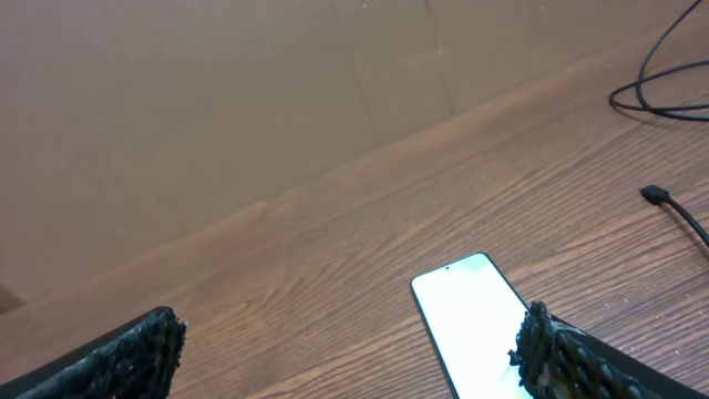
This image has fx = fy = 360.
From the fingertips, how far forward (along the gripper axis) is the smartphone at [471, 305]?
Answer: Close to 15.6 centimetres.
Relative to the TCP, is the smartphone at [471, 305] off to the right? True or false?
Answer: true
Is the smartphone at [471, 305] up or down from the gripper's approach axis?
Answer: Go down.
